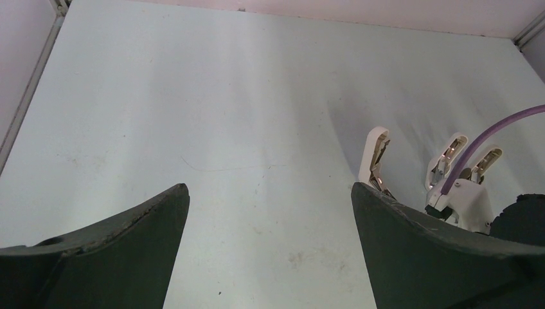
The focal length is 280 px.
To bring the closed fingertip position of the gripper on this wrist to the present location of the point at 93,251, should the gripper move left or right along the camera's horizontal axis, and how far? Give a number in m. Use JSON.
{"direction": "left", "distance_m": 0.044}

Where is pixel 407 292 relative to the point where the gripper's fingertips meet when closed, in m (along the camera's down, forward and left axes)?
(0.027, -0.061, -0.045)

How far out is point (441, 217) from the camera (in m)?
0.310

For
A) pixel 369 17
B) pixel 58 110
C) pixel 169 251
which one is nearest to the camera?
pixel 169 251

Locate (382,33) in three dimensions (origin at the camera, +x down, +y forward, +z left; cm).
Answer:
(-30.3, 68.2, -26.9)

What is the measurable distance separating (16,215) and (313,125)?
445 mm

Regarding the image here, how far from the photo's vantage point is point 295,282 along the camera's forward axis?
36.6cm

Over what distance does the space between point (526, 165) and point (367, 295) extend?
1.471 ft

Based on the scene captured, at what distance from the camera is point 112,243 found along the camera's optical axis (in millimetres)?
78

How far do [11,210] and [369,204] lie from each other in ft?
1.451

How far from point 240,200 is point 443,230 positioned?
344 millimetres

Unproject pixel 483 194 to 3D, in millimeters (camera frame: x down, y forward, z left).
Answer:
(43, 298, -228)

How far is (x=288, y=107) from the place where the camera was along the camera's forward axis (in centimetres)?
51.0

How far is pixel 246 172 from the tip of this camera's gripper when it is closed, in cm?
28.4

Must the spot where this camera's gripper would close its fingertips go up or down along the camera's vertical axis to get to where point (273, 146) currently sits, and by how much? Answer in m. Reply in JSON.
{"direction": "up", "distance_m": 0.032}

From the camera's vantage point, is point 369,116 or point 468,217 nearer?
point 468,217

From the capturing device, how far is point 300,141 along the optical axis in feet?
1.565

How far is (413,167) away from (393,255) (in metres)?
0.447

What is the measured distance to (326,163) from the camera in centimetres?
46.5

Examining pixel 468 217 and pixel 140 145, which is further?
pixel 140 145

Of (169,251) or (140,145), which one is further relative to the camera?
(140,145)

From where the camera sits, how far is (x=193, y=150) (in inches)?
17.02

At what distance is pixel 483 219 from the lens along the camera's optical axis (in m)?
0.297

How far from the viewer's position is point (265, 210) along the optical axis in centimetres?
40.7

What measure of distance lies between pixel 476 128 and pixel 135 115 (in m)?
0.661

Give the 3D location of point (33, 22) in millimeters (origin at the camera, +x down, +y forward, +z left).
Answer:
(-240, 496, 436)

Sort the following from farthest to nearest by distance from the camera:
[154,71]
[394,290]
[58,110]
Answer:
[154,71] → [58,110] → [394,290]
